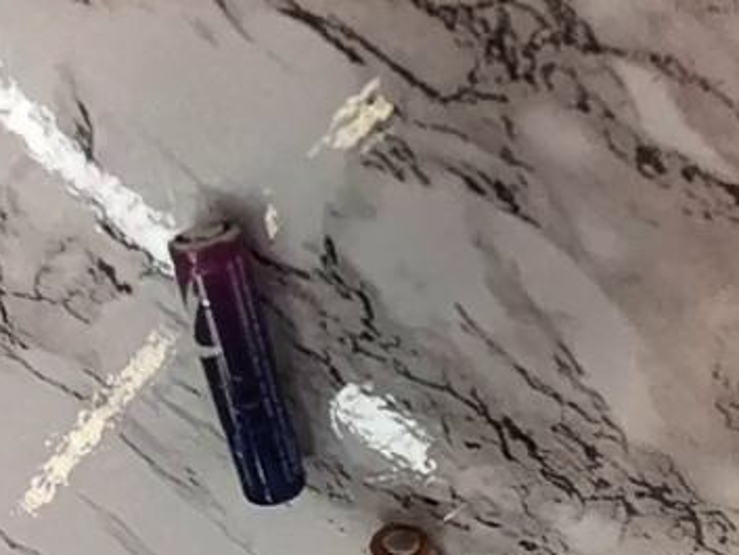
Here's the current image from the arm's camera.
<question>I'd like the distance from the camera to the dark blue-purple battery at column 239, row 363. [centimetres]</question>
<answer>9.6</answer>
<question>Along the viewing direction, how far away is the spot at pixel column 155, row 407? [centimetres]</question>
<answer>11.2</answer>
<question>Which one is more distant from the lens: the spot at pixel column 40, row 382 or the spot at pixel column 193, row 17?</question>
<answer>spot at pixel column 40, row 382</answer>
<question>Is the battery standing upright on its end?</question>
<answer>No, it's lying on its side.</answer>
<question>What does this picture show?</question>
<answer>A cylindrical battery lies on a marble-patterned surface with patches of reflected light, and part of a small round brownish object shows at the bottom edge.</answer>
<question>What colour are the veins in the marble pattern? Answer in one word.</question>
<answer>Black</answer>
